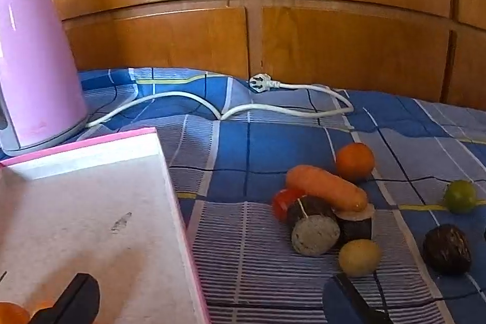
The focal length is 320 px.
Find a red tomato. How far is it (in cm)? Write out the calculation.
Location: (283, 197)
Opposite edges: (274, 215), (294, 188)
Apparent span = √((294 − 274)² + (215 − 188)²) = 34 px
Actual span ≈ 2.6 cm
Depth = focal length × actual span / apparent span = 320 × 2.6 / 34 = 24.5 cm
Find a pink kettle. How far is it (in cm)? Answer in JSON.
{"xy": [36, 106], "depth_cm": 34.9}
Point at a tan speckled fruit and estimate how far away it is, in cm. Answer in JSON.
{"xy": [358, 256], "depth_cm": 18.3}
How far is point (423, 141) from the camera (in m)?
0.35
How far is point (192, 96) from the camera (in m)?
0.48
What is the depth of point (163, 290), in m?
0.19
